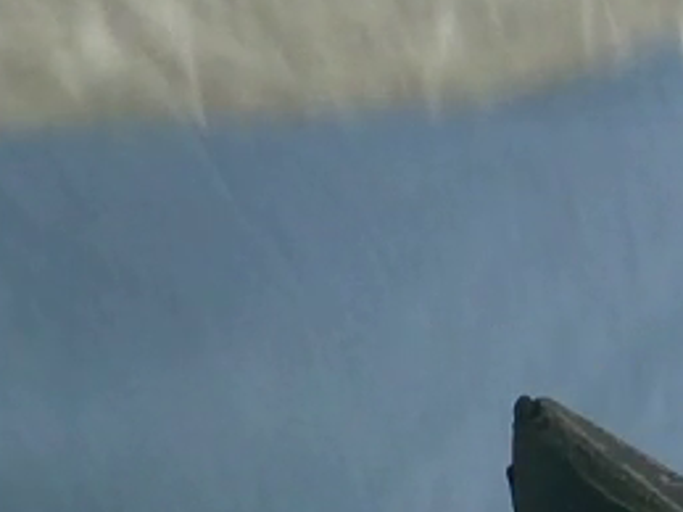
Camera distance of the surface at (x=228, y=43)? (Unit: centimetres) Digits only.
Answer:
51.3
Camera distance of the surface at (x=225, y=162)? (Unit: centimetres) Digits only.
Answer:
49.4
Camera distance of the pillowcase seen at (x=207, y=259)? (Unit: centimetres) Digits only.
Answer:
47.6
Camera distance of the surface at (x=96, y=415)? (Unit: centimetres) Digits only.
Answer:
43.4
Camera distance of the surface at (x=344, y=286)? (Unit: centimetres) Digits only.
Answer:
51.3
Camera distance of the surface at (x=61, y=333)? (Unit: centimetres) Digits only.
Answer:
43.1
